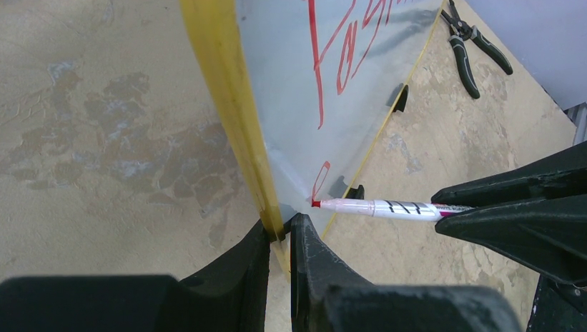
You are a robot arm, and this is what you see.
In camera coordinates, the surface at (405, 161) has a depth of 37.3 centimeters.
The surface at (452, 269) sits 35.4 centimeters from the camera.
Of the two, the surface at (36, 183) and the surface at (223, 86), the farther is the surface at (36, 183).
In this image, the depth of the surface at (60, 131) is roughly 24.7 centimeters.
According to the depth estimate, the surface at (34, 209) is 22.7 centimeters from the camera.
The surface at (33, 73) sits 25.1 centimeters from the camera.
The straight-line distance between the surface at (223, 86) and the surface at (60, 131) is 24.8 centimeters.
